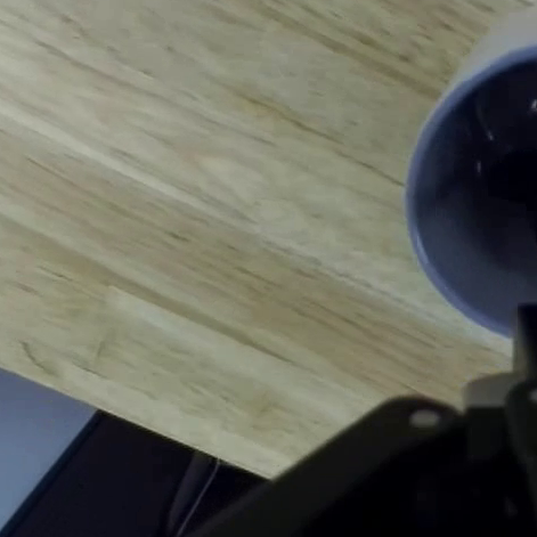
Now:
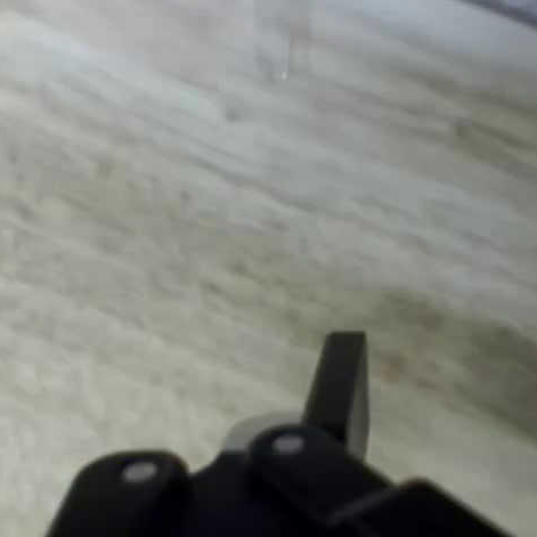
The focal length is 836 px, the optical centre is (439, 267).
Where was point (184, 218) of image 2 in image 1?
out of view
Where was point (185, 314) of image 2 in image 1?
out of view
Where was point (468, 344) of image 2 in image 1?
out of view
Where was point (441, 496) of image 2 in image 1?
on the gripper
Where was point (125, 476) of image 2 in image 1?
on the gripper
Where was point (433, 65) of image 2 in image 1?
out of view
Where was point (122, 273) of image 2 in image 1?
out of view
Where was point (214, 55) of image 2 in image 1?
out of view
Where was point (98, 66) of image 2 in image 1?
out of view
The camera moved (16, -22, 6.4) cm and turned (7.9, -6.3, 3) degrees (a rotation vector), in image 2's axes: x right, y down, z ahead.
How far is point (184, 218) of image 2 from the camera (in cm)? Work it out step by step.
In image 1: out of view, so can't triangulate
Depth ≈ 20.0 cm
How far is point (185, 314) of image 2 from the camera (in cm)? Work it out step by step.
In image 1: out of view, so can't triangulate
Depth ≈ 20.7 cm
